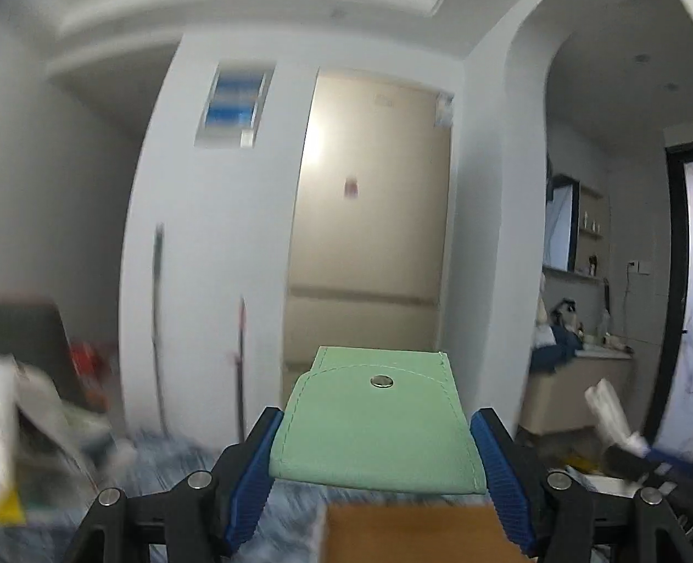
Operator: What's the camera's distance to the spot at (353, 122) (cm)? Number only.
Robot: 110
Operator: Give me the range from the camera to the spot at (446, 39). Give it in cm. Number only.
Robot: 153
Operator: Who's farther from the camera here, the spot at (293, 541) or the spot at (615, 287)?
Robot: spot at (615, 287)
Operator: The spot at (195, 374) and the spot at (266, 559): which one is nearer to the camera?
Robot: spot at (266, 559)
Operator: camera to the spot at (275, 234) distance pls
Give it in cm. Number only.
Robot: 157
